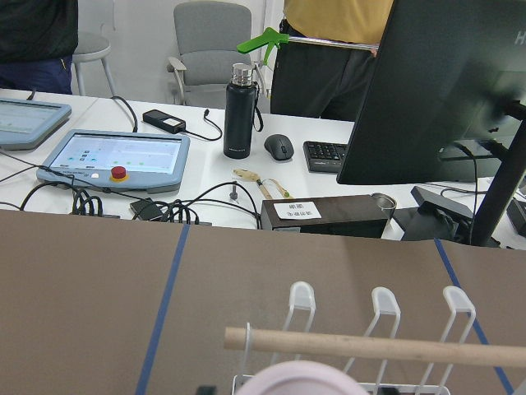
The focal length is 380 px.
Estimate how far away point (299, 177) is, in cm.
92.8
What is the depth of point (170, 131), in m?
1.045
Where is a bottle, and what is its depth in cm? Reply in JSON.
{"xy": [240, 109], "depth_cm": 89.5}
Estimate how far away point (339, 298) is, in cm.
50.2
